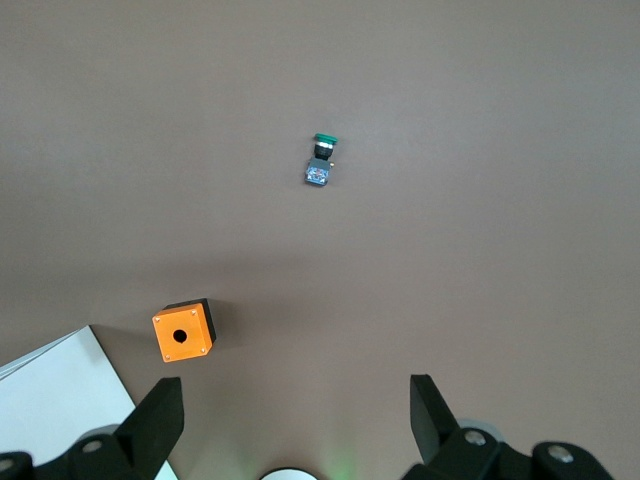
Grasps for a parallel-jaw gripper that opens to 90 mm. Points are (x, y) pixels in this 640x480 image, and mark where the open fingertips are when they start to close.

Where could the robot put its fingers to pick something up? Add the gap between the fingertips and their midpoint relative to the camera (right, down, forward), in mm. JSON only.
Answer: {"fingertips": [[305, 155], [337, 164]], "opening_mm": 54, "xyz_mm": [-2, -133, 634]}

